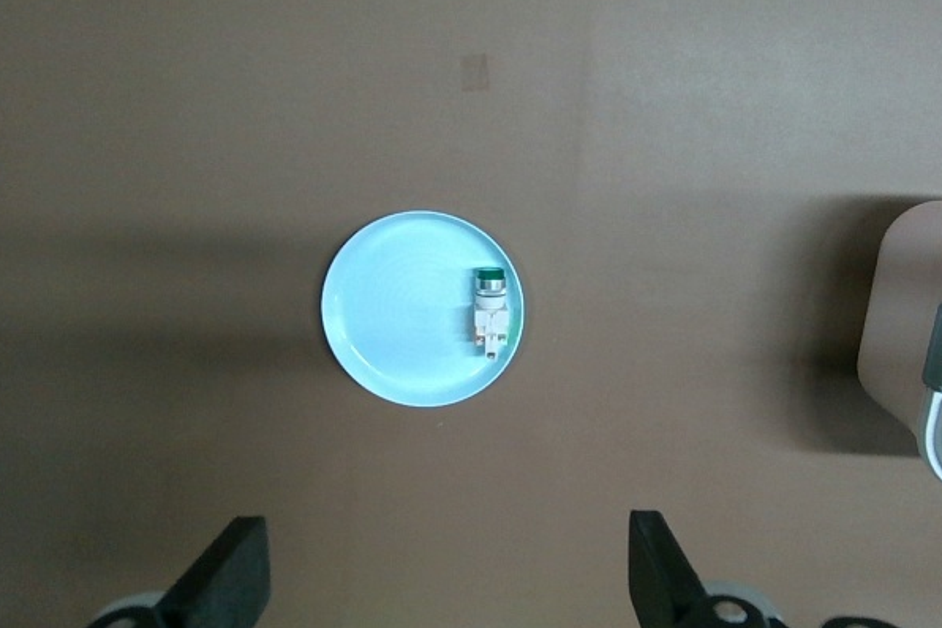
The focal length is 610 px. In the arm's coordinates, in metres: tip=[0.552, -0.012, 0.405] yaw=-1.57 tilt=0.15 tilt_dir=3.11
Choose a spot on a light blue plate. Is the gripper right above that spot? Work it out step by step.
Light blue plate: at (399, 285)
Where the gripper would land: (480, 257)
Offset right in the picture ≈ -0.076 m
Offset up in the picture ≈ -0.025 m
Picture right, in the arm's axes = (cos(yaw), sin(yaw)) = (cos(-1.57), sin(-1.57)) = (0.001, -1.000)
Picture up, in the arm's axes = (-sin(yaw), cos(yaw)) = (1.000, 0.001)
Move = offset right × picture right + offset up × picture up = -0.076 × (0.001, -1.000) + (-0.025) × (1.000, 0.001) = (-0.025, 0.076) m
Goal = tip + move = (0.552, -0.012) + (-0.025, 0.076) = (0.527, 0.064) m
Length of the move = √((-0.025)² + 0.076²) = 0.080 m
Lined up (within 0.02 m)? 0.080 ≥ 0.02, so no
